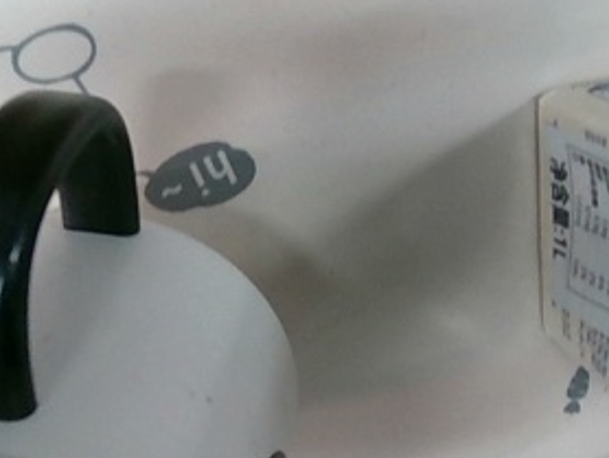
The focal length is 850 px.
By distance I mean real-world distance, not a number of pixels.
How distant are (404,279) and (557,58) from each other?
0.070m

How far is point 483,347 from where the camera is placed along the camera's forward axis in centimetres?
24.5

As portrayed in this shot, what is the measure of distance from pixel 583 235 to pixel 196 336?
0.374 feet

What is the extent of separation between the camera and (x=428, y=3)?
210mm

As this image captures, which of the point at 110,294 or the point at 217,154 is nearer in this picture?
the point at 110,294

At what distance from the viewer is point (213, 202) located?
0.218 metres

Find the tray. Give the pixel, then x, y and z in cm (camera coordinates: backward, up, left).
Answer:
(476, 12), at (-21.3, 5.3, -4.3)

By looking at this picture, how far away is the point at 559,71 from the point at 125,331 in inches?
5.49

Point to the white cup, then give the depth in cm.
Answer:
[106,408], 12.3 cm

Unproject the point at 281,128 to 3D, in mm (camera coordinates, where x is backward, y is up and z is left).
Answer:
(-214, 25, 6)

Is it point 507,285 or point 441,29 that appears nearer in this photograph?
point 441,29

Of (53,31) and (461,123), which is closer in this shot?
(53,31)

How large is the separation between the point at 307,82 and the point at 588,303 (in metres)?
0.091

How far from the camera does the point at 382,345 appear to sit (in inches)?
9.44

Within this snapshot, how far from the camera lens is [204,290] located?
15.7 cm

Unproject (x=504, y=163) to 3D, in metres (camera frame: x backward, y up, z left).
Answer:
(-0.228, 0.017, -0.054)

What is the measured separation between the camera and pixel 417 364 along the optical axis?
0.799 feet

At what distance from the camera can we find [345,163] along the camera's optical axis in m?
0.220

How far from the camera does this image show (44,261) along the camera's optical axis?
0.148 meters
